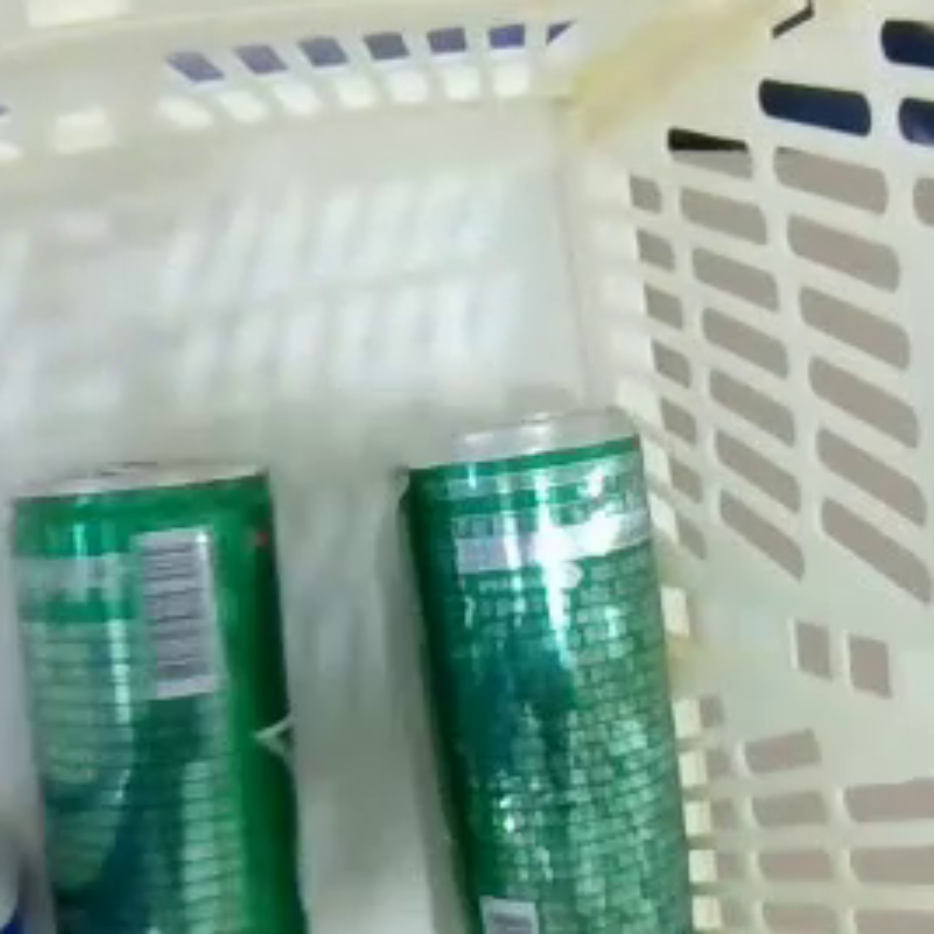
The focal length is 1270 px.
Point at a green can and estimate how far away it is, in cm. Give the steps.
Pixel: (145, 561)
Edges: (43, 808), (291, 788)
Size in the image = sqrt((291 - 43)**2 + (808 - 788)**2) = 249 px
True size ~ 4.7 cm
Distance = focal length * true size / size in the image = 1270 * 4.7 / 249 = 24.0 cm
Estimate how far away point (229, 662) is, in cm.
22.7
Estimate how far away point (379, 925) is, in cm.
28.9
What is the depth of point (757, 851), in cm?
24.8
